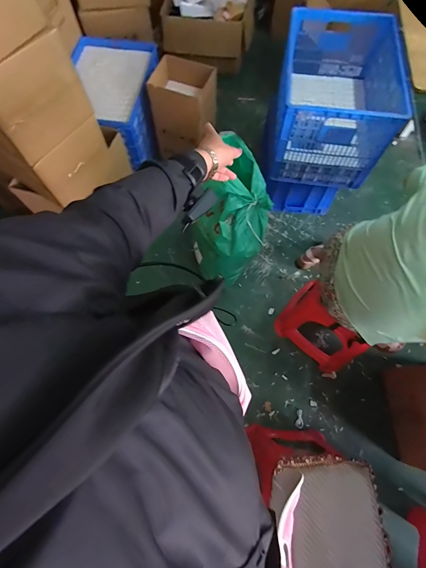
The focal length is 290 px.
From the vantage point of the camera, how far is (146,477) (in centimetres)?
14.5

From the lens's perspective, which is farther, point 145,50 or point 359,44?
point 145,50

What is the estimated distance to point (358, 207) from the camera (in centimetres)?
178.1

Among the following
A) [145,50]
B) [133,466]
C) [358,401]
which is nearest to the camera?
[133,466]

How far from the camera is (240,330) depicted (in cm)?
150.1

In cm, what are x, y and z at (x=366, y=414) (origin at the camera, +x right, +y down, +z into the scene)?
(74.8, 63.6, 143.8)

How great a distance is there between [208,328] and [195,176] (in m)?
0.247

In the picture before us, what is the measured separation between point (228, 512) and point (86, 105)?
1172 millimetres

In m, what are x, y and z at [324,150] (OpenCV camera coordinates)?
(0.490, -0.590, 1.287)

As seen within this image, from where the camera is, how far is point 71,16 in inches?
65.17

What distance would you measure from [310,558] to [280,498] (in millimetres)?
246

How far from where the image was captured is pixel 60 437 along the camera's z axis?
0.102m

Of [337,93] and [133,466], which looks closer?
[133,466]

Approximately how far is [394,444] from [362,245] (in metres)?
1.111

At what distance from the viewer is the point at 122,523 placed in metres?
0.123

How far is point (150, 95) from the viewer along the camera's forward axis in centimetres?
150.4

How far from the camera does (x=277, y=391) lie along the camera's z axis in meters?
1.423

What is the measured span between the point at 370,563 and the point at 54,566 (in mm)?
1066

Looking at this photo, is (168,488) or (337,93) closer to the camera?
(168,488)

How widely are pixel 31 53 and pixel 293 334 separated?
1.426 meters

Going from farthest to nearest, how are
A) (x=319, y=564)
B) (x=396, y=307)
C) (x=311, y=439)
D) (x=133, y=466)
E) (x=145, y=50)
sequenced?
(x=145, y=50) → (x=311, y=439) → (x=319, y=564) → (x=396, y=307) → (x=133, y=466)

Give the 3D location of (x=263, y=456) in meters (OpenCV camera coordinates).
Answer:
(0.211, 0.720, 1.228)

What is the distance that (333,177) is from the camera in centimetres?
143.5
